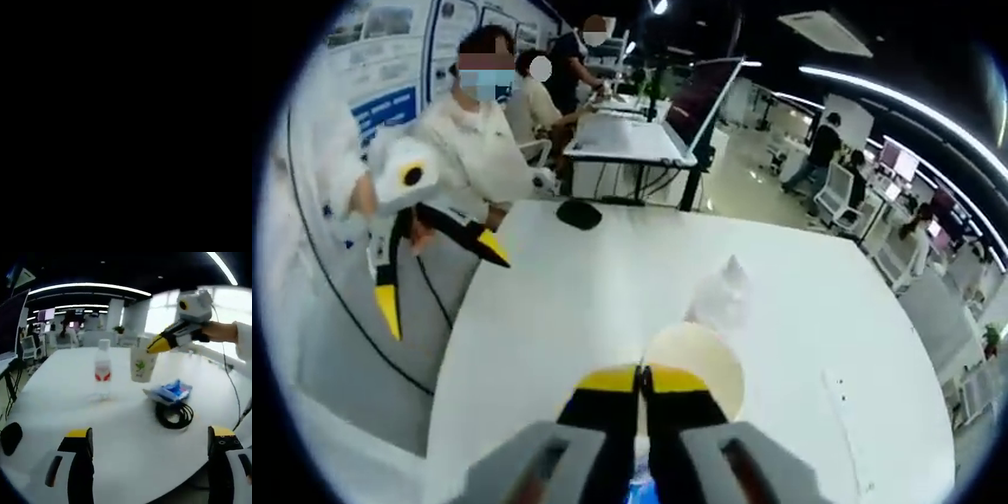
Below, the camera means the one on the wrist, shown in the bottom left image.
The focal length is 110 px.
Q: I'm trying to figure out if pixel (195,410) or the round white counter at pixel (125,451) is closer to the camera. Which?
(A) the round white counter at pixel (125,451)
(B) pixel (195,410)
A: (A)
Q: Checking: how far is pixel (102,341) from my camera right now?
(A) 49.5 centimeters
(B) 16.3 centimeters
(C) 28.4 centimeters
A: (C)
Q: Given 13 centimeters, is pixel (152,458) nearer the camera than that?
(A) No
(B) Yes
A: (A)
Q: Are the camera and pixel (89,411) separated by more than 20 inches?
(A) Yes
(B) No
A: (B)
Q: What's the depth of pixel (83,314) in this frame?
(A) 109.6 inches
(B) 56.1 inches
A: (A)
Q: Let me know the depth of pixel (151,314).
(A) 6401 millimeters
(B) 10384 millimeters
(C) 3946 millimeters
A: (C)
